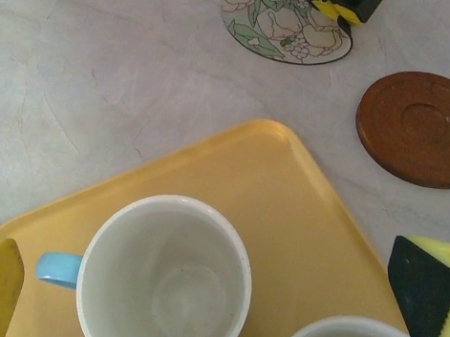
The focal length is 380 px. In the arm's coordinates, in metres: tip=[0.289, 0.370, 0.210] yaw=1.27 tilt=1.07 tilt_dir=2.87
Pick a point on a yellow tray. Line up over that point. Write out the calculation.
Yellow tray: pixel (282, 172)
Spot straight below the gripper: (219, 330)
Error right in the image ≈ 0.054 m
Error up in the image ≈ 0.114 m
Image right, in the arm's axes = (cos(yaw), sin(yaw)) = (cos(1.27), sin(1.27)) = (0.296, 0.955)
Image up, in the arm's axes = (-sin(yaw), cos(yaw)) = (-0.955, 0.296)
Move = error right × image right + error up × image up = 0.054 × (0.296, 0.955) + 0.114 × (-0.955, 0.296) = (-0.093, 0.085) m
Goal = tip + move = (0.289, 0.370) + (-0.093, 0.085) = (0.196, 0.455) m
Length of the move = √((-0.093)² + 0.085²) = 0.126 m
Lined up to begin with (within 0.02 m)? 0.126 ≥ 0.02, so no
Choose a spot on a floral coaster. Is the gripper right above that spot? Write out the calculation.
Floral coaster: pixel (267, 19)
Spot straight below the gripper: (219, 330)
Error right in the image ≈ 0.059 m
Error up in the image ≈ 0.295 m
Image right, in the arm's axes = (cos(yaw), sin(yaw)) = (cos(1.27), sin(1.27)) = (0.296, 0.955)
Image up, in the arm's axes = (-sin(yaw), cos(yaw)) = (-0.955, 0.296)
Move = error right × image right + error up × image up = 0.059 × (0.296, 0.955) + 0.295 × (-0.955, 0.296) = (-0.264, 0.144) m
Goal = tip + move = (0.289, 0.370) + (-0.264, 0.144) = (0.025, 0.514) m
Length of the move = √((-0.264)² + 0.144²) = 0.301 m
Lined up (within 0.02 m)? 0.301 ≥ 0.02, so no
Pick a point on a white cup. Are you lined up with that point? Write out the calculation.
White cup: pixel (163, 272)
Spot straight below the gripper: (219, 330)
Error right in the image ≈ -0.038 m
Error up in the image ≈ 0.035 m
Image right, in the arm's axes = (cos(yaw), sin(yaw)) = (cos(1.27), sin(1.27)) = (0.296, 0.955)
Image up, in the arm's axes = (-sin(yaw), cos(yaw)) = (-0.955, 0.296)
Move = error right × image right + error up × image up = -0.038 × (0.296, 0.955) + 0.035 × (-0.955, 0.296) = (-0.045, -0.026) m
Goal = tip + move = (0.289, 0.370) + (-0.045, -0.026) = (0.244, 0.344) m
Length of the move = √((-0.045)² + (-0.026)²) = 0.052 m
Lined up (within 0.02 m)? 0.052 ≥ 0.02, so no
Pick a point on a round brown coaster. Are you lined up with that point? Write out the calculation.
Round brown coaster: pixel (427, 128)
Spot straight below the gripper: (219, 330)
Error right in the image ≈ 0.179 m
Error up in the image ≈ 0.146 m
Image right, in the arm's axes = (cos(yaw), sin(yaw)) = (cos(1.27), sin(1.27)) = (0.296, 0.955)
Image up, in the arm's axes = (-sin(yaw), cos(yaw)) = (-0.955, 0.296)
Move = error right × image right + error up × image up = 0.179 × (0.296, 0.955) + 0.146 × (-0.955, 0.296) = (-0.086, 0.214) m
Goal = tip + move = (0.289, 0.370) + (-0.086, 0.214) = (0.203, 0.584) m
Length of the move = √((-0.086)² + 0.214²) = 0.231 m
Lined up (within 0.02 m)? 0.231 ≥ 0.02, so no
